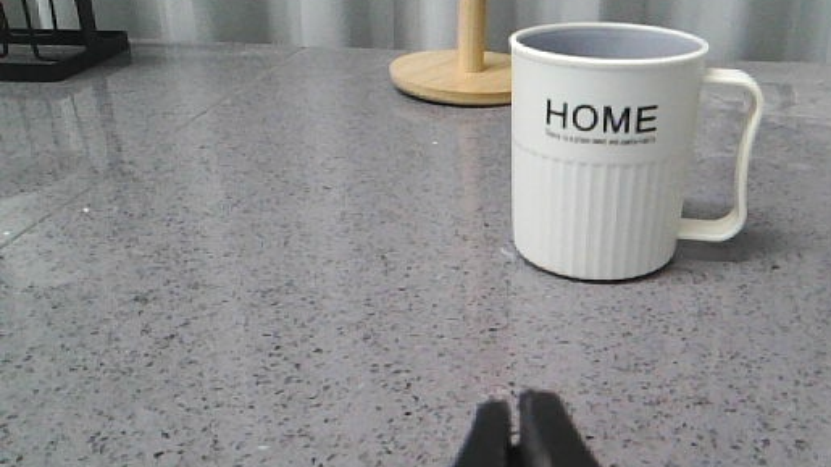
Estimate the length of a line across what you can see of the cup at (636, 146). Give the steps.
Real span ≈ 11.4 cm
Opposite edges: (636, 24), (638, 276)
Span in the image = √((638 − 636)² + (276 − 24)²) = 252 px
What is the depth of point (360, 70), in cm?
67.6
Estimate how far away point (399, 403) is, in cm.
25.5
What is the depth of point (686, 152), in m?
0.321
